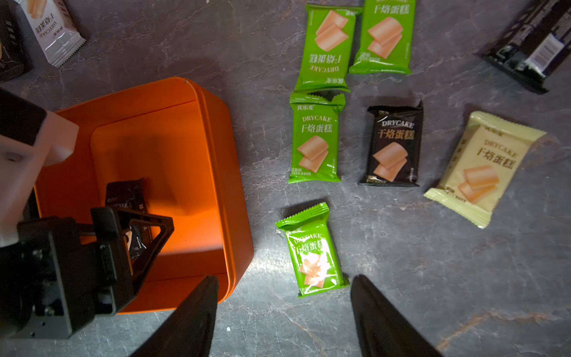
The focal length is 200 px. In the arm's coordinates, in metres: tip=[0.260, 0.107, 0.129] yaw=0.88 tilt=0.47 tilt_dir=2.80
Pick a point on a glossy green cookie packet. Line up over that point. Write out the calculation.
Glossy green cookie packet: at (311, 250)
Where the gripper would land: (301, 226)
Offset right in the image ≈ 0.011 m
Offset up in the image ≈ -0.022 m
Image right, in the arm's axes = (cos(yaw), sin(yaw)) = (cos(0.88), sin(0.88)) = (0.637, 0.771)
Image up, in the arm's axes = (-sin(yaw), cos(yaw)) = (-0.771, 0.637)
Move = offset right * image right + offset up * image up = 0.011 * (0.637, 0.771) + (-0.022) * (-0.771, 0.637) = (0.024, -0.006) m
Goal = tip + move = (0.260, 0.107) + (0.024, -0.006) = (0.284, 0.101) m
Distance to move = sqrt(0.024^2 + (-0.006)^2) = 0.025 m
Lined up before the move (within 0.02 m)? 0.025 >= 0.02, so no
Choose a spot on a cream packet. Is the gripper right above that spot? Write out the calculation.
Cream packet: at (485, 167)
Where the gripper would land: (301, 226)
Offset right in the image ≈ 0.159 m
Offset up in the image ≈ 0.055 m
Image right, in the arm's axes = (cos(yaw), sin(yaw)) = (cos(0.88), sin(0.88)) = (0.637, 0.771)
Image up, in the arm's axes = (-sin(yaw), cos(yaw)) = (-0.771, 0.637)
Move = offset right * image right + offset up * image up = 0.159 * (0.637, 0.771) + 0.055 * (-0.771, 0.637) = (0.059, 0.158) m
Goal = tip + move = (0.260, 0.107) + (0.059, 0.158) = (0.319, 0.265) m
Distance to move = sqrt(0.059^2 + 0.158^2) = 0.169 m
Lined up (within 0.02 m)? 0.169 >= 0.02, so no
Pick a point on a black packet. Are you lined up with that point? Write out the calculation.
Black packet: at (393, 145)
Where the gripper would land: (301, 226)
Offset right in the image ≈ 0.083 m
Offset up in the image ≈ 0.074 m
Image right, in the arm's axes = (cos(yaw), sin(yaw)) = (cos(0.88), sin(0.88)) = (0.637, 0.771)
Image up, in the arm's axes = (-sin(yaw), cos(yaw)) = (-0.771, 0.637)
Move = offset right * image right + offset up * image up = 0.083 * (0.637, 0.771) + 0.074 * (-0.771, 0.637) = (-0.004, 0.111) m
Goal = tip + move = (0.260, 0.107) + (-0.004, 0.111) = (0.256, 0.218) m
Distance to move = sqrt((-0.004)^2 + 0.111^2) = 0.111 m
Lined up (within 0.02 m)? 0.111 >= 0.02, so no
